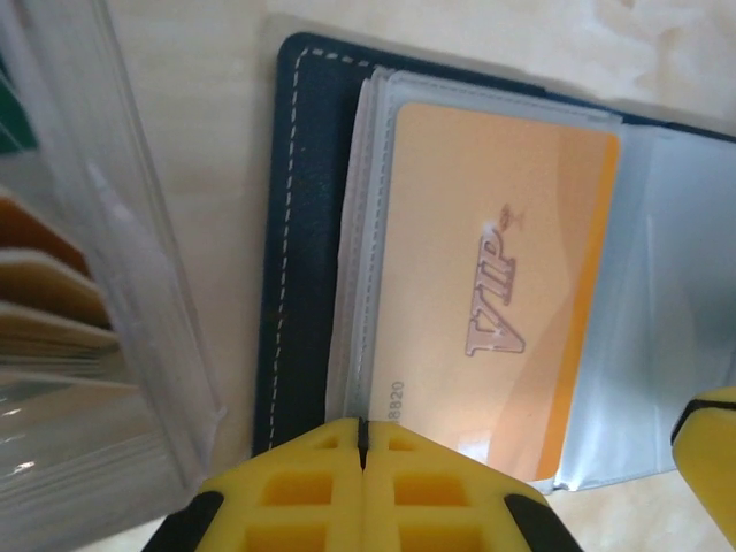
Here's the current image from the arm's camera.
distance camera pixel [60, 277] From where the picture was taken, pixel [60, 277] is about 73 millimetres away.
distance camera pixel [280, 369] From where the picture was taken, pixel [280, 369] is about 90 millimetres away.
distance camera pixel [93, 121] From where the picture was taken, pixel [93, 121] is about 73 millimetres away.
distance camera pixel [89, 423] From where the picture was taken, pixel [89, 423] is about 81 millimetres away.
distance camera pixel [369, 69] From where the picture was taken, pixel [369, 69] is about 87 millimetres away.
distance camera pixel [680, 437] From where the picture was taken, pixel [680, 437] is about 103 millimetres away.
